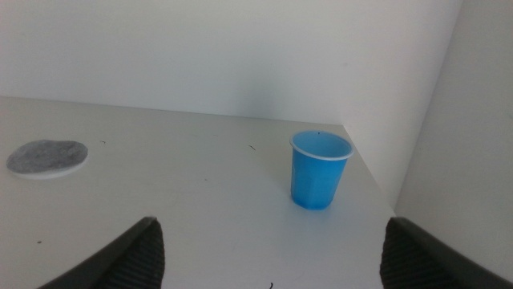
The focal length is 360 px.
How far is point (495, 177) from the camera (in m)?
0.477
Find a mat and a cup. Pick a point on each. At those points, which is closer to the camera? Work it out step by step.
Mat: pixel (47, 157), depth ≈ 45.8 cm
Cup: pixel (320, 170), depth ≈ 38.3 cm
Comparison: 38.3 < 45.8
Answer: cup
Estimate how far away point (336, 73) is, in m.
0.617
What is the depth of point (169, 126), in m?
0.588
